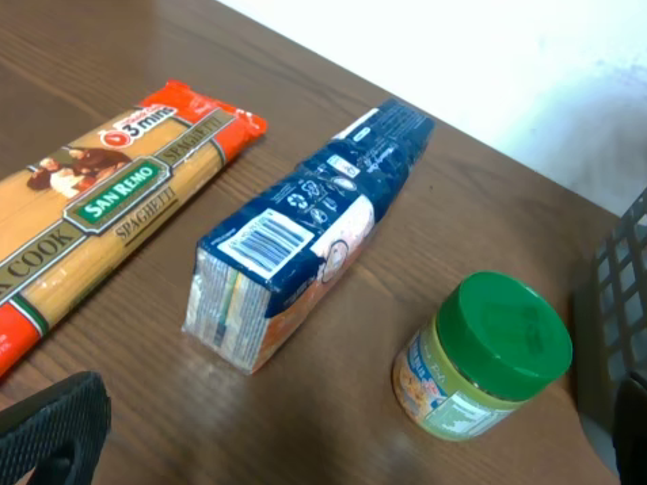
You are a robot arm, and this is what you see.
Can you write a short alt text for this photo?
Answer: Some packaged groceries lie on a brown wood-grain surface beside a grey basket.
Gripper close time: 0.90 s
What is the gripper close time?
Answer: The gripper close time is 0.90 s.
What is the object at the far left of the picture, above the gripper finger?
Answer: It is a packet of San Remo spaghetti.
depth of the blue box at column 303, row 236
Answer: 235 millimetres.
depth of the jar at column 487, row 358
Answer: 212 millimetres.
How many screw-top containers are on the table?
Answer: Just one.
